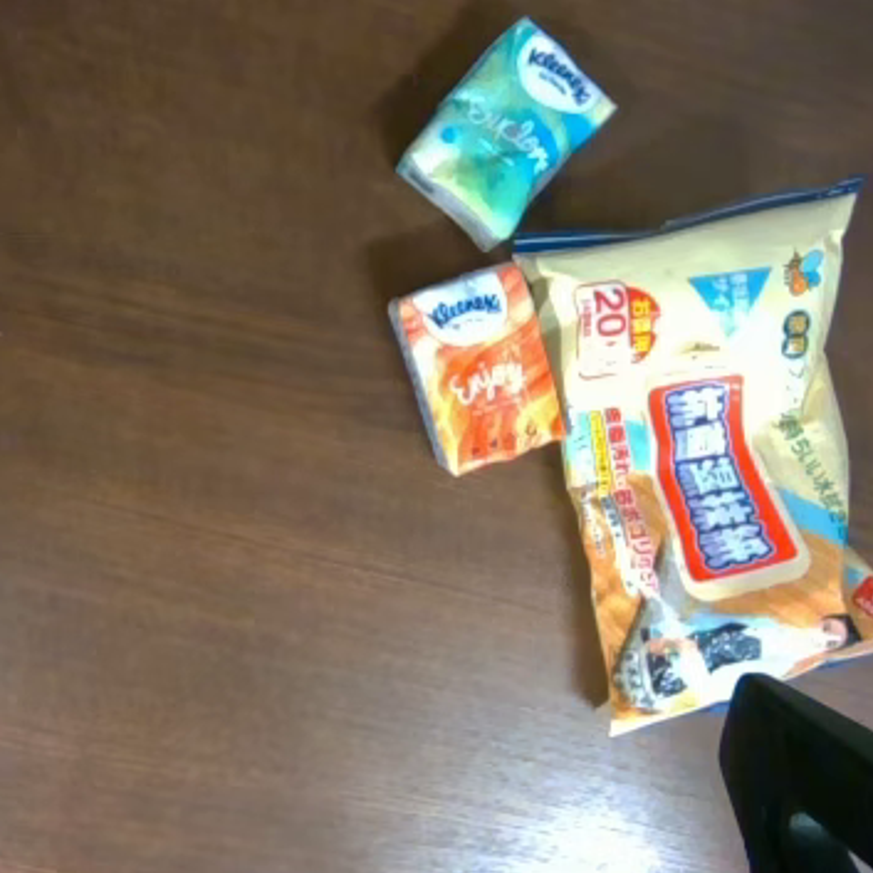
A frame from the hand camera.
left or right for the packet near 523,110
right
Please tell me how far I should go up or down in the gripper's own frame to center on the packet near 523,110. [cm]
5.1 up
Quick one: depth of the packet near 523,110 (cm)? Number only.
31.4
